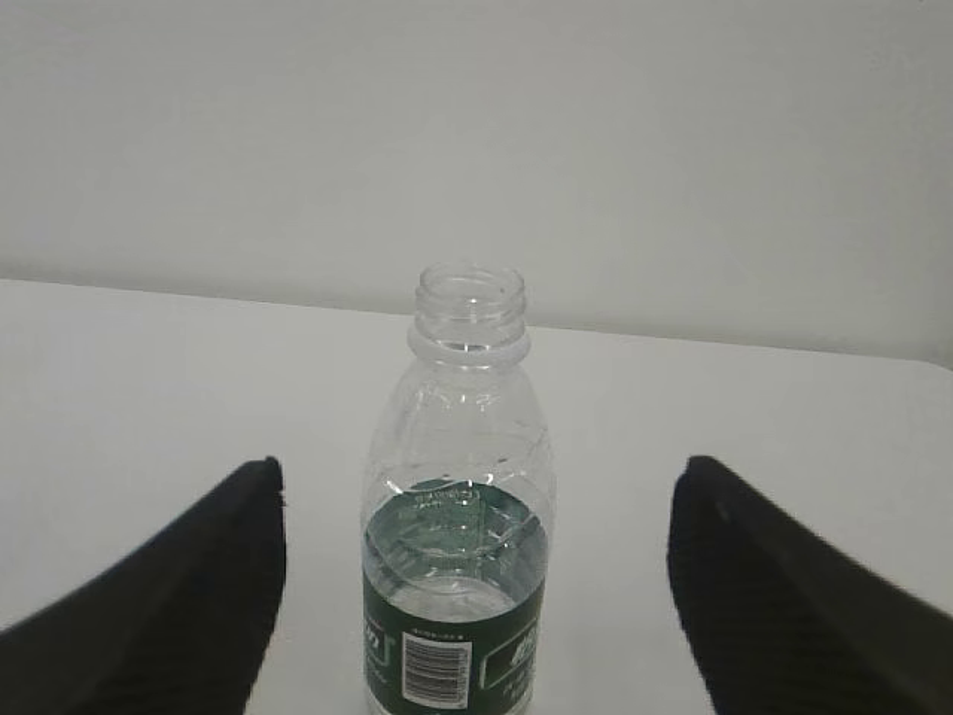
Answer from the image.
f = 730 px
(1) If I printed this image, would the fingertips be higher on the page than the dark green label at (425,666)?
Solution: yes
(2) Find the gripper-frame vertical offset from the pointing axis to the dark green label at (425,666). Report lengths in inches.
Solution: 4.3 down
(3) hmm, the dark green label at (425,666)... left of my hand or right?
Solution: left
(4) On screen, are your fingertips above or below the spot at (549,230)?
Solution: below
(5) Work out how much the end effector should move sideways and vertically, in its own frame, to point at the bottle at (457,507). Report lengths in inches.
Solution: 0.1 left and 2.2 down
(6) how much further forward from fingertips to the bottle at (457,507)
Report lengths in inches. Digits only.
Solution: 2.7
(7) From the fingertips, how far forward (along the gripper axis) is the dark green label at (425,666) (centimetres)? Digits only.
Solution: 5.9
